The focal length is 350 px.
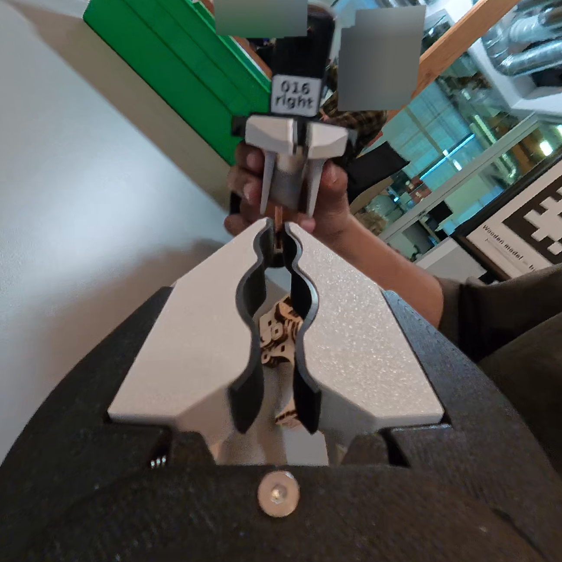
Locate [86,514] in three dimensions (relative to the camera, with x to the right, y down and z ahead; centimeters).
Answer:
(-2.7, 3.2, 5.1)

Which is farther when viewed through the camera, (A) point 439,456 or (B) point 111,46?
(B) point 111,46

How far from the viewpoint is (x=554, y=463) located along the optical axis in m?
0.258

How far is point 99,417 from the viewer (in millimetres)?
66

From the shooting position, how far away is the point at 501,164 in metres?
4.131

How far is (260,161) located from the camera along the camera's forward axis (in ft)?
0.794

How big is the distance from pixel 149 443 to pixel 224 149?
0.437 m

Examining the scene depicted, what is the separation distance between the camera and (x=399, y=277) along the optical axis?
0.402 meters

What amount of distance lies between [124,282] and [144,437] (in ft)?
0.465

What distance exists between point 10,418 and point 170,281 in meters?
0.113

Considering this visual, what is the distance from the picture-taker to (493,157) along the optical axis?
3.539m

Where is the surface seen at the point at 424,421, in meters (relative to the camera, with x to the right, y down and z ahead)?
(0.026, 0.025, 0.066)

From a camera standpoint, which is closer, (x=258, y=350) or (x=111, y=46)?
(x=258, y=350)

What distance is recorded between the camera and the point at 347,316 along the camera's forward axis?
3.43 inches

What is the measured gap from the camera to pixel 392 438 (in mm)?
63

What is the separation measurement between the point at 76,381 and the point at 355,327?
0.061 metres

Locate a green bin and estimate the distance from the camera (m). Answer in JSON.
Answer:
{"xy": [160, 29], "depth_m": 0.378}
